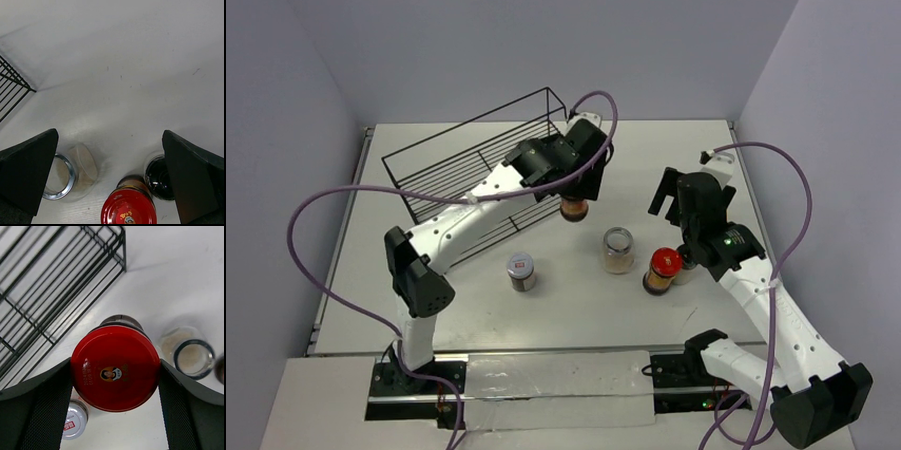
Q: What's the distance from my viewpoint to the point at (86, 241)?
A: 14.4 inches
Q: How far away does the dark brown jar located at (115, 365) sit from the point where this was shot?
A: 5.0 inches
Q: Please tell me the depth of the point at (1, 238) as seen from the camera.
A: 14.9 inches
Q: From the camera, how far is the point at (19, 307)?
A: 15.4 inches
